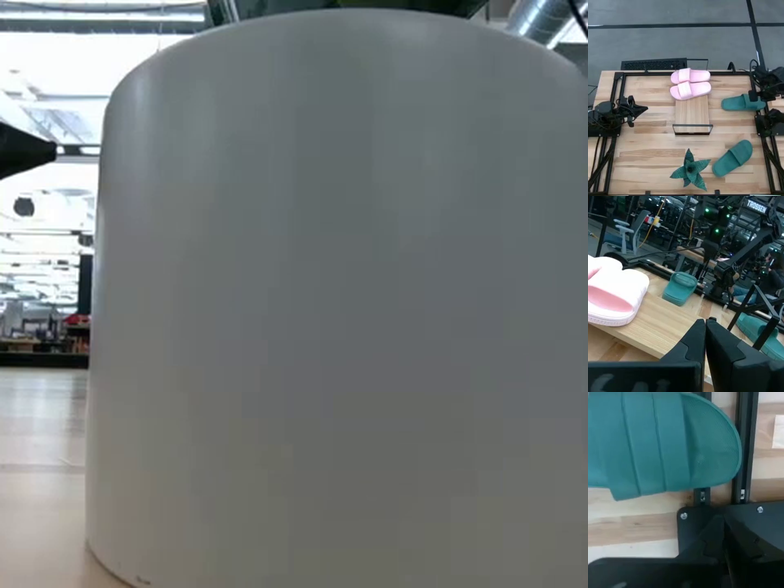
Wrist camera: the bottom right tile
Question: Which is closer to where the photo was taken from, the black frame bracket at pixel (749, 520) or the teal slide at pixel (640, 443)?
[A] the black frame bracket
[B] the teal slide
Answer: B

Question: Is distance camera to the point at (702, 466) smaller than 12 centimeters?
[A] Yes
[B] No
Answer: B

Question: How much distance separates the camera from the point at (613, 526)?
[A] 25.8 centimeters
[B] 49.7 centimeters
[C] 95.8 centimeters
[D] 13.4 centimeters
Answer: A

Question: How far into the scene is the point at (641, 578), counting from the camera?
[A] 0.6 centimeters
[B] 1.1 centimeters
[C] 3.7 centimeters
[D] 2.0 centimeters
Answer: C

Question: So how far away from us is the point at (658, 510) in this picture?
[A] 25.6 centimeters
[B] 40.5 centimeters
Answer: A

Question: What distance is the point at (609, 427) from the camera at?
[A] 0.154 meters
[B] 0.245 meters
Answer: A

